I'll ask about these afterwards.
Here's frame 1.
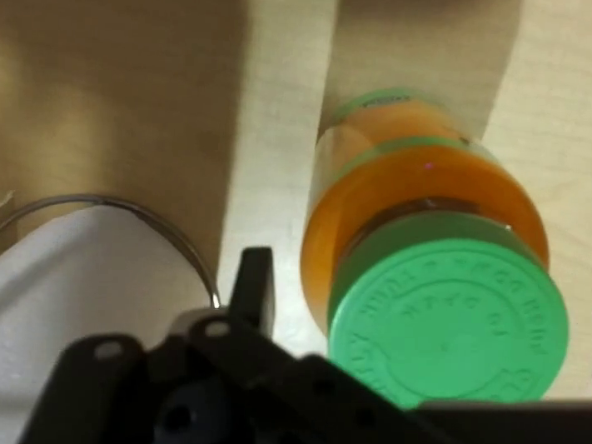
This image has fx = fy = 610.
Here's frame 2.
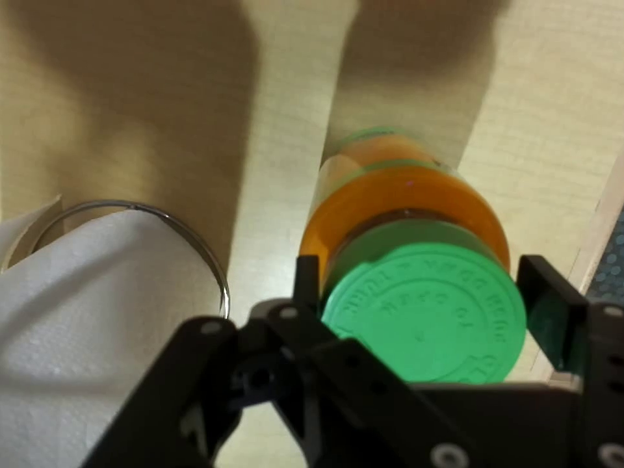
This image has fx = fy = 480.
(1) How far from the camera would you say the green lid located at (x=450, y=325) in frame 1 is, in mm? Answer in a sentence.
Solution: From where the picture was taken, the green lid located at (x=450, y=325) in frame 1 is about 170 mm away.
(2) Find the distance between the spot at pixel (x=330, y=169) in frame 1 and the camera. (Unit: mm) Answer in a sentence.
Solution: From the lens, the spot at pixel (x=330, y=169) in frame 1 is about 237 mm away.
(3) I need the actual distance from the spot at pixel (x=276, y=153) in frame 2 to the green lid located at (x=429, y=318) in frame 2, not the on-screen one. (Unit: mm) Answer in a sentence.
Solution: The green lid located at (x=429, y=318) in frame 2 lies at a distance from the spot at pixel (x=276, y=153) in frame 2 of about 208 mm.
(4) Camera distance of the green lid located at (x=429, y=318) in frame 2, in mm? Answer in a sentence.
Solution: The green lid located at (x=429, y=318) in frame 2 sits 149 mm from the camera.
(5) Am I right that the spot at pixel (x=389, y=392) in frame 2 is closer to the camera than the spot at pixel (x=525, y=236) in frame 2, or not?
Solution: yes
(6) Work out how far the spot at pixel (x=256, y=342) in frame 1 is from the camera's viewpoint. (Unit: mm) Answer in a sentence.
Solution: The camera is separated from the spot at pixel (x=256, y=342) in frame 1 by 111 mm.
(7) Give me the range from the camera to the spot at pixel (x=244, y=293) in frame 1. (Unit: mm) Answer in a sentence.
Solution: The z-distance from the camera to the spot at pixel (x=244, y=293) in frame 1 is 131 mm.
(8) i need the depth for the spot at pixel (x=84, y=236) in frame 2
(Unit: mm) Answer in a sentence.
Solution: The camera is separated from the spot at pixel (x=84, y=236) in frame 2 by 291 mm.
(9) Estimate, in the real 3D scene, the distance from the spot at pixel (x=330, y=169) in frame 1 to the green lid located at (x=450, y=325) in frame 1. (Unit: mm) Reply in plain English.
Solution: Straight-line distance, the spot at pixel (x=330, y=169) in frame 1 to the green lid located at (x=450, y=325) in frame 1: 89 mm.
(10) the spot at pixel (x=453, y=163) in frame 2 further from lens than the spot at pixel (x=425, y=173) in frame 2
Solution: yes
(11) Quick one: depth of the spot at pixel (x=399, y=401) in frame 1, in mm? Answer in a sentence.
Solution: The range from the camera to the spot at pixel (x=399, y=401) in frame 1 is 180 mm.
